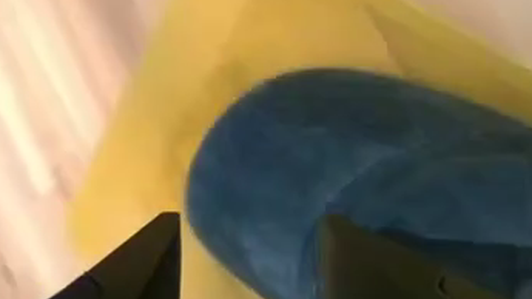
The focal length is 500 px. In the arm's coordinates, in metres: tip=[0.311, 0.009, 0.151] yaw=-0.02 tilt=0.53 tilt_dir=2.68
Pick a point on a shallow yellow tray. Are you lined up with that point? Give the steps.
Shallow yellow tray: at (275, 13)
Where the gripper would land: (350, 171)
Error right in the picture ~ -0.054 m
Error up in the picture ~ 0.072 m
Picture right, in the arm's axes = (cos(yaw), sin(yaw)) = (cos(-0.02), sin(-0.02)) = (1.000, -0.020)
Picture up, in the arm's axes = (-sin(yaw), cos(yaw)) = (0.020, 1.000)
Move = error right * picture right + error up * picture up = -0.054 * (1.000, -0.020) + 0.072 * (0.020, 1.000) = (-0.053, 0.073) m
Target = tip + move = (0.311, 0.009) + (-0.053, 0.073) = (0.258, 0.082) m
Distance to move = sqrt((-0.053)**2 + 0.073**2) = 0.090 m
Lined up (within 0.02 m)? 0.090 >= 0.02, so no
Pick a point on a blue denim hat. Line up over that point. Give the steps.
Blue denim hat: at (347, 144)
Where the gripper would land: (350, 171)
Error right in the picture ~ -0.004 m
Error up in the picture ~ 0.010 m
Picture right, in the arm's axes = (cos(yaw), sin(yaw)) = (cos(-0.02), sin(-0.02)) = (1.000, -0.020)
Picture up, in the arm's axes = (-sin(yaw), cos(yaw)) = (0.020, 1.000)
Move = error right * picture right + error up * picture up = -0.004 * (1.000, -0.020) + 0.010 * (0.020, 1.000) = (-0.004, 0.010) m
Target = tip + move = (0.311, 0.009) + (-0.004, 0.010) = (0.307, 0.019) m
Distance to move = sqrt((-0.004)**2 + 0.010**2) = 0.011 m
Lined up already (within 0.02 m)? 0.011 < 0.02, so yes
